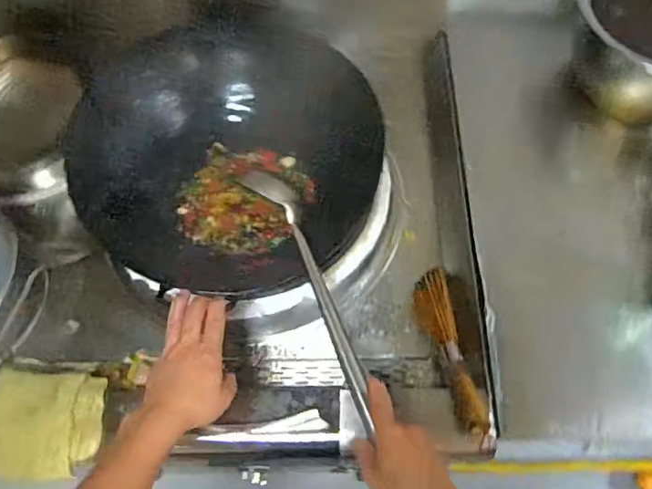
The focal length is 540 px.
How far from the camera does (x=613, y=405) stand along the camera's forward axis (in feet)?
3.877

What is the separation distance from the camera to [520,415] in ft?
4.302

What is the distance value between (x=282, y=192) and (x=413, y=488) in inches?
14.88

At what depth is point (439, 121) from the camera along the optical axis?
2.884 ft

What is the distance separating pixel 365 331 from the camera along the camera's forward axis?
0.784 metres

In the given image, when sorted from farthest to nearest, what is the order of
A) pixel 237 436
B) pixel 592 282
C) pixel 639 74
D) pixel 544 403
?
pixel 544 403 → pixel 592 282 → pixel 639 74 → pixel 237 436

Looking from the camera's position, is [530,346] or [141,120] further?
[530,346]

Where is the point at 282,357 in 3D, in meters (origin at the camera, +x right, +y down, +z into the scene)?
(-0.061, 0.158, 0.766)

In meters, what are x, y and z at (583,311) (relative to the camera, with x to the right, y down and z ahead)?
(0.563, 0.147, 1.166)

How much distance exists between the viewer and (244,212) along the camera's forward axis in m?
0.831

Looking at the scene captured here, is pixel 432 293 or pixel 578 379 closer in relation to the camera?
pixel 432 293

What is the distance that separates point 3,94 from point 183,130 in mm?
337

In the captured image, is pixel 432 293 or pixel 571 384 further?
pixel 571 384

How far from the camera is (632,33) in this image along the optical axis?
2.803 feet

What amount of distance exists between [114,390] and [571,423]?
1.030 metres

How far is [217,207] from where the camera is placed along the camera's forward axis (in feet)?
2.740

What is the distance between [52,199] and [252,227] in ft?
1.143

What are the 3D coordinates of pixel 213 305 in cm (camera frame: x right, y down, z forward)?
(-12.5, 6.8, 61.4)

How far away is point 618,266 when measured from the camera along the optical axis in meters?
1.072

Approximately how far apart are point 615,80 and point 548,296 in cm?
50.4

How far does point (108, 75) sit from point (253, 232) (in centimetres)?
30.1

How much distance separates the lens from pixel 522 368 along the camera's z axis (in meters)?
1.300

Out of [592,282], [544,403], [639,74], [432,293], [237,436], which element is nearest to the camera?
[237,436]
